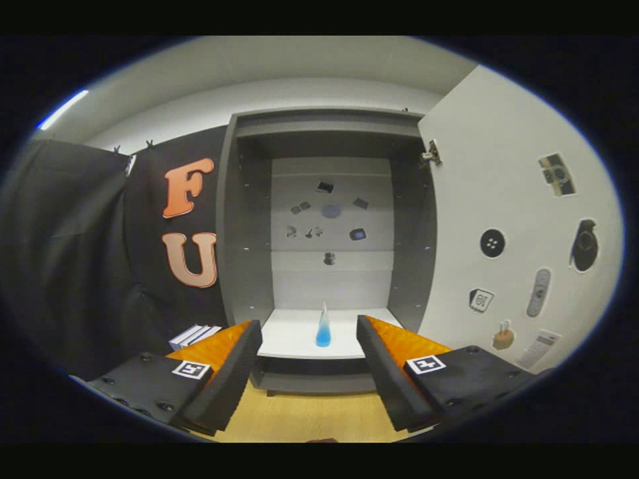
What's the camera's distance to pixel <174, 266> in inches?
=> It's 32.3 inches away.
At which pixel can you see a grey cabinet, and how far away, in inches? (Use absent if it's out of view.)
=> <248, 219>, 18.2 inches
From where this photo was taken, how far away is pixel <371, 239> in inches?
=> Its depth is about 25.8 inches.
